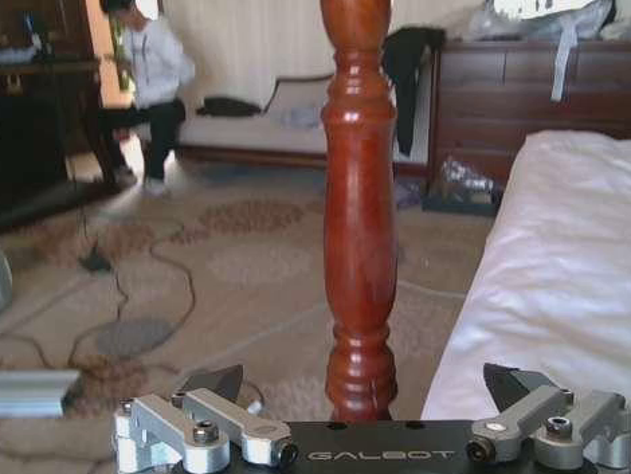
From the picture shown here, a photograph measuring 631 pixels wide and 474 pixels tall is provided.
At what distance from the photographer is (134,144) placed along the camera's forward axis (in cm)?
382.0

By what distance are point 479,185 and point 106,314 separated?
6.974 feet

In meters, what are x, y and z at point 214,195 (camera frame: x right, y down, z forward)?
(-0.631, -0.259, 3.347)

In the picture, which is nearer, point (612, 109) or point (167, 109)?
point (612, 109)

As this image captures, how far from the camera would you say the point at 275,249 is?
2.491m

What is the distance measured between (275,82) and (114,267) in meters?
2.125

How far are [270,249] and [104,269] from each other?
0.728 metres

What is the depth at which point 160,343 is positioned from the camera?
1724 mm

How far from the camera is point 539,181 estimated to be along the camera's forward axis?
108.7 centimetres

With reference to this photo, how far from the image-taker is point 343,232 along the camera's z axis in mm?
650

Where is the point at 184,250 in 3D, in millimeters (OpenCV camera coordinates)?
(-608, 63, 2491)

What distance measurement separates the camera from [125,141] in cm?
383.0

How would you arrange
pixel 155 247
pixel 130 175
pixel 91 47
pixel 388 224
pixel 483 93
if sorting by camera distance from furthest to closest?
pixel 91 47
pixel 130 175
pixel 483 93
pixel 155 247
pixel 388 224

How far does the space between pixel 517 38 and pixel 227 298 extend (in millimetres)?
2119

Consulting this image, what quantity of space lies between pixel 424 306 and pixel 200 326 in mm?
801

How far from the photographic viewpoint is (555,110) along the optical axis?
2834 mm

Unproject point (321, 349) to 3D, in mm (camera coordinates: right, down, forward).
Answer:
(20, 356, 1661)

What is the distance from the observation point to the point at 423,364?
156.6 centimetres

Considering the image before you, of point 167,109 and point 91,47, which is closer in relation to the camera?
point 167,109

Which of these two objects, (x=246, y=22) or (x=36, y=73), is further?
(x=246, y=22)

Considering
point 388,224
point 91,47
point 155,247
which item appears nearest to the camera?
point 388,224

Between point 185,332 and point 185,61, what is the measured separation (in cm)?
225.0

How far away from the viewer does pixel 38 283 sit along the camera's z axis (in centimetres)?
216.4
